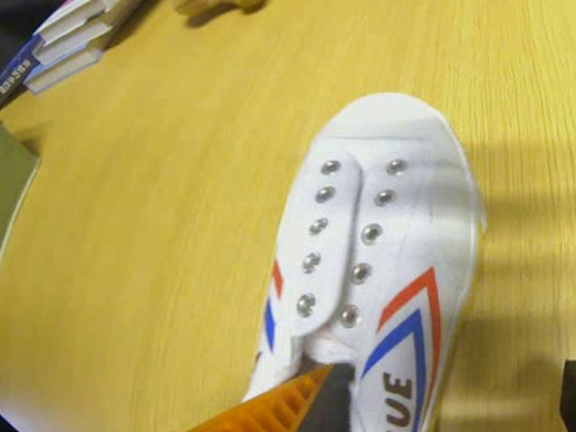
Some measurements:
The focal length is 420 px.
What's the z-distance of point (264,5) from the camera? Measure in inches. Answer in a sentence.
Measured from the camera, point (264,5) is 16.7 in away.
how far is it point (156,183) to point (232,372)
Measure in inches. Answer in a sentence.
The estimated distance from point (232,372) to point (156,183) is 6.9 in.
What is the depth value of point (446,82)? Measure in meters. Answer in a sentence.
Point (446,82) sits 0.246 m from the camera.
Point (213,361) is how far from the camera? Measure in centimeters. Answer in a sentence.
The range from the camera to point (213,361) is 21.5 cm.
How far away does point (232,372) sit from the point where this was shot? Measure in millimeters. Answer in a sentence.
The distance from the camera to point (232,372) is 206 mm.
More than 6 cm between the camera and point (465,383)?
yes
